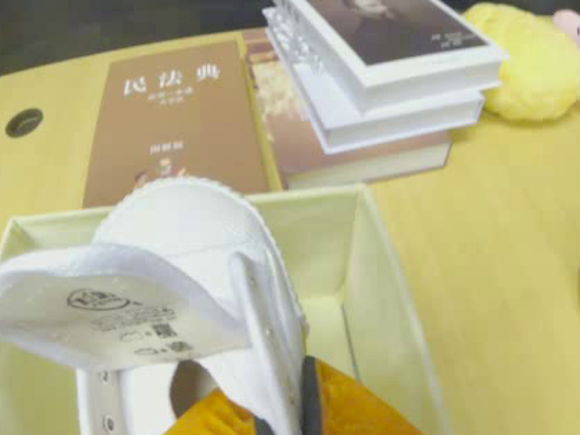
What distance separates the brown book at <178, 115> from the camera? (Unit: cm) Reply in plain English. Estimated at 44.8 centimeters.
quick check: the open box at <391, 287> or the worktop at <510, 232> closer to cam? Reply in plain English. The open box is in front.
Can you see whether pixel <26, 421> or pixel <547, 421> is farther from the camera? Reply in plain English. The more distant is pixel <547, 421>.
